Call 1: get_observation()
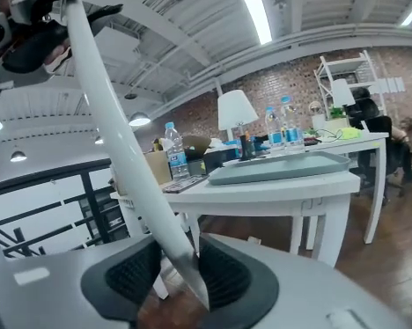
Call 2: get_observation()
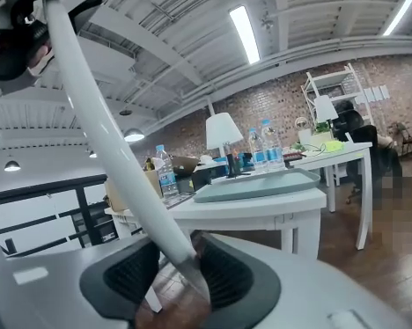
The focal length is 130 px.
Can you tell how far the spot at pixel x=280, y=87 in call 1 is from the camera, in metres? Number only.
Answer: 2.47
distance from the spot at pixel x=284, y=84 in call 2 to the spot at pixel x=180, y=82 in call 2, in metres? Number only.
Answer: 2.32
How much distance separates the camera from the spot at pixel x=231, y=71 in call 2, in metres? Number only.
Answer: 2.51
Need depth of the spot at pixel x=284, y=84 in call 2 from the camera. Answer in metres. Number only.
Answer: 2.54
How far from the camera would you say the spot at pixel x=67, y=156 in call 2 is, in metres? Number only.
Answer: 3.45
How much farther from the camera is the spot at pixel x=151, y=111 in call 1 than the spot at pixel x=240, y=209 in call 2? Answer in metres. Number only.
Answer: 3.90
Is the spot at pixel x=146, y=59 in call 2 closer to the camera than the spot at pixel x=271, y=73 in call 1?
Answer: yes
